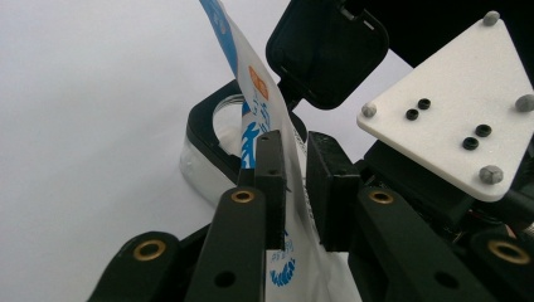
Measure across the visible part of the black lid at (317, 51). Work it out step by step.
Actual span: about 7.3 cm
Edge pixels: (276, 27), (364, 78)
Span in pixels = sqrt((364 - 276)^2 + (78 - 27)^2) = 102 px
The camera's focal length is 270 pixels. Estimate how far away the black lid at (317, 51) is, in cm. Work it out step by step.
Depth = focal length * actual span / span in pixels = 270 * 7.3 / 102 = 19.3 cm
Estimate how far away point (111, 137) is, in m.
0.24
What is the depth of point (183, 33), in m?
0.33
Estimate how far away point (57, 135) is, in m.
0.22
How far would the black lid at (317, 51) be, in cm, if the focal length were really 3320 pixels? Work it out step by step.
Depth = focal length * actual span / span in pixels = 3320 * 7.3 / 102 = 237.6 cm
